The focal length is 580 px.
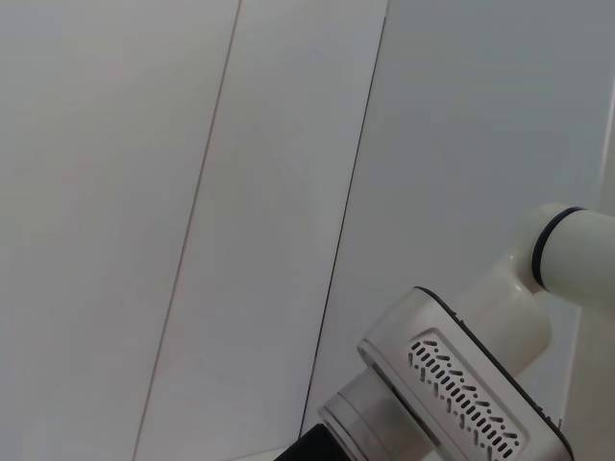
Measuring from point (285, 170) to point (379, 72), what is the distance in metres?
0.32

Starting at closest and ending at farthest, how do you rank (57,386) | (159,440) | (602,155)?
(57,386)
(159,440)
(602,155)

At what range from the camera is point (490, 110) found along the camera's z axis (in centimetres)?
93.0

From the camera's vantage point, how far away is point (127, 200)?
1.926 ft

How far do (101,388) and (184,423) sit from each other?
15.1 centimetres

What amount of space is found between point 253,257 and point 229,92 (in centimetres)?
22.1

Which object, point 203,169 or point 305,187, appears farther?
point 305,187

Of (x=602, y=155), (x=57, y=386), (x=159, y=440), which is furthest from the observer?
(x=602, y=155)

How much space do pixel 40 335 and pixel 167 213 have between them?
0.593ft

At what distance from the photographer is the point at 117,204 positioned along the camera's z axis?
1.896 ft

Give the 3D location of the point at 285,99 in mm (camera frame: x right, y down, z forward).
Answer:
(-21, -186, 815)

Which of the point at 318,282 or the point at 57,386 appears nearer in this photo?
the point at 57,386

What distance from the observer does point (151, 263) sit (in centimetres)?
62.7

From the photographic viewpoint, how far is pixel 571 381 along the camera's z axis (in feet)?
2.71

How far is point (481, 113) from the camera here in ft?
3.07

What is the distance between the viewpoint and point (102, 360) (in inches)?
23.13

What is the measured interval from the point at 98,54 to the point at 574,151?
2.199 ft

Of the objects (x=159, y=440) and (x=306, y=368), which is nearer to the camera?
(x=159, y=440)

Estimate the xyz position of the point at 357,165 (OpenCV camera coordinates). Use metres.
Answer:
(0.099, -0.117, 1.016)

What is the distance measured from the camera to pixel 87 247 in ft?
1.82

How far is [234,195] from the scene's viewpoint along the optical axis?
0.74 metres

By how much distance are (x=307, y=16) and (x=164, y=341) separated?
19.39 inches

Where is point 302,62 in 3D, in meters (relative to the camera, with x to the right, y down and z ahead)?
(0.002, -0.243, 0.838)
